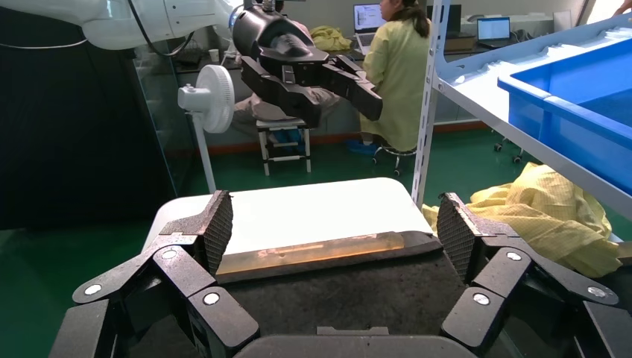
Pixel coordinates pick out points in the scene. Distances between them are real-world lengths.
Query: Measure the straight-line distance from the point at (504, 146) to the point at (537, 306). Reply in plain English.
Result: As the crow flies, the point at (504, 146) to the point at (537, 306) is 3.09 m.
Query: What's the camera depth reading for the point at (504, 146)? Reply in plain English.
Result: The point at (504, 146) is at a depth of 2.76 m.
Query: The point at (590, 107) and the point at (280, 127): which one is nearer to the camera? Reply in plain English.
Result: Comparing how far the point at (590, 107) and the point at (280, 127) are from the camera, the nearer is the point at (590, 107).
